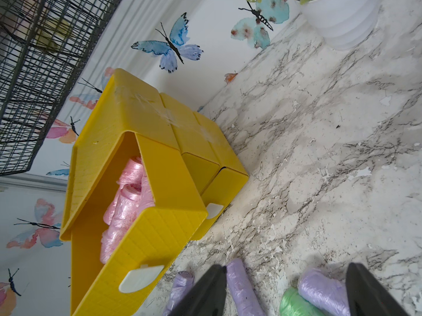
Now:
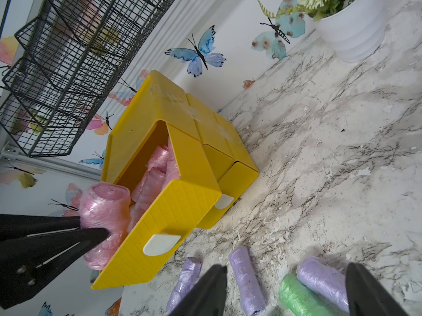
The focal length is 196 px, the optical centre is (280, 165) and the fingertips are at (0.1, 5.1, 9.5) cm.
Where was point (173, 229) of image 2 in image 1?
[154, 259]
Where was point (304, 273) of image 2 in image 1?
[306, 289]
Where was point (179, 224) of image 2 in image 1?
[160, 252]
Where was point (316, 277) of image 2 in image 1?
[320, 293]
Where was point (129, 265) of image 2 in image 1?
[105, 305]
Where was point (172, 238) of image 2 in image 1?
[153, 270]
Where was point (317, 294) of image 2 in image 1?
[321, 310]
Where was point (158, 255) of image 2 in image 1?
[140, 290]
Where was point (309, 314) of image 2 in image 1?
out of view
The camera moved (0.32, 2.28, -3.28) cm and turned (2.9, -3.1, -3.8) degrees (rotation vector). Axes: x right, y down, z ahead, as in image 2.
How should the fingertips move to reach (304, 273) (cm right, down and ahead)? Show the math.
Match in image 1: (306, 289)
Lens distortion: small
Corrected for the turn = (306, 289) rotated by (-2.9, 3.1, 3.8) degrees = (309, 306)
Parallax in y = 306 - 273 = 33 px
Pixels from centre = 306 - 165 = 141 px
Depth = (focal length × move down - pixels from centre × move ahead) / parallax = (196 × 2.28 - 141 × (-3.28)) / 33 = (446.88 - (-462.48)) / 33 = 909.36 / 33 = 27.6 cm
Right of the camera ≈ 3.3 cm
Down from the camera ≈ 14.3 cm
From the fingertips = (right, down, depth) - fingertips = (3.3, 14.3, 27.6) - (0.1, 5.1, 9.5) = (3.2, 9.2, 18.1) cm
Would closing now pinch that exact spot? no
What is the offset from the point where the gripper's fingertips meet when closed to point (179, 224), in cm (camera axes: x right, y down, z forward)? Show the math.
Match in image 1: (160, 252)
Lens distortion: small
Corrected for the turn = (160, 252) rotated by (-2.9, 3.1, 3.8) degrees = (166, 253)
Parallax in y = 253 - 224 = 29 px
Pixels from centre = 253 - 165 = 88 px
Depth = (focal length × move down - pixels from centre × move ahead) / parallax = (196 × 2.28 - 88 × (-3.28)) / 29 = (446.88 - (-288.64)) / 29 = 735.52 / 29 = 25.4 cm
Right of the camera ≈ -13.2 cm
Down from the camera ≈ 7.1 cm
From the fingertips = (right, down, depth) - fingertips = (-13.2, 7.1, 25.4) - (0.1, 5.1, 9.5) = (-13.3, 2.0, 15.9) cm
Would closing now pinch that exact spot? no
